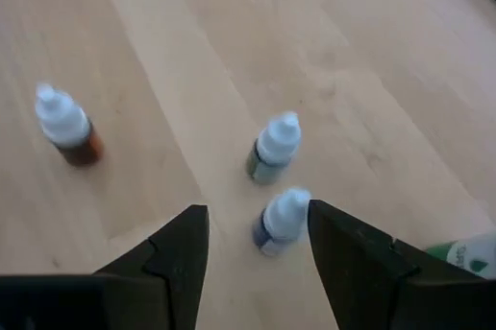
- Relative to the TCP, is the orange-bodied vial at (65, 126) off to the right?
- No.
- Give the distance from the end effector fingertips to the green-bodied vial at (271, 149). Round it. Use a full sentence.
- Right now, the green-bodied vial at (271, 149) is 3 centimetres from the gripper tips.
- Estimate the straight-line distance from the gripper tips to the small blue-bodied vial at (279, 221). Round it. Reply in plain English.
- Straight-line range from the fingertips to the small blue-bodied vial at (279, 221): 1 centimetre.
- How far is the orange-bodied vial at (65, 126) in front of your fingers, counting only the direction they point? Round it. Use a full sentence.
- Counting only the direction the gripper points, the orange-bodied vial at (65, 126) is ahead of the jaw tips by 2 centimetres.
